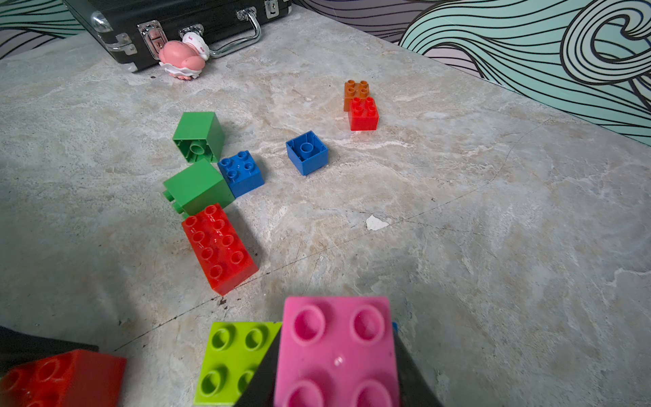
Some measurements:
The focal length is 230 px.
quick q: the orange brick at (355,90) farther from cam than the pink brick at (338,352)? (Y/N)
Y
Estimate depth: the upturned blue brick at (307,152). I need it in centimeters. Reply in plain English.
The camera is separated from the upturned blue brick at (307,152) by 23.6cm.
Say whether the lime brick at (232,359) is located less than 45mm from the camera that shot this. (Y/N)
N
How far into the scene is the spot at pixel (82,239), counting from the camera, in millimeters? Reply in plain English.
The depth of the spot at pixel (82,239) is 187mm.
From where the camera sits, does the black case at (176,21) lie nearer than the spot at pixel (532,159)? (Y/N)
N
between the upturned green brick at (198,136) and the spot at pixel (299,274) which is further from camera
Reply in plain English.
Seen from the camera, of the upturned green brick at (198,136) and the spot at pixel (299,274) the further one is the upturned green brick at (198,136).
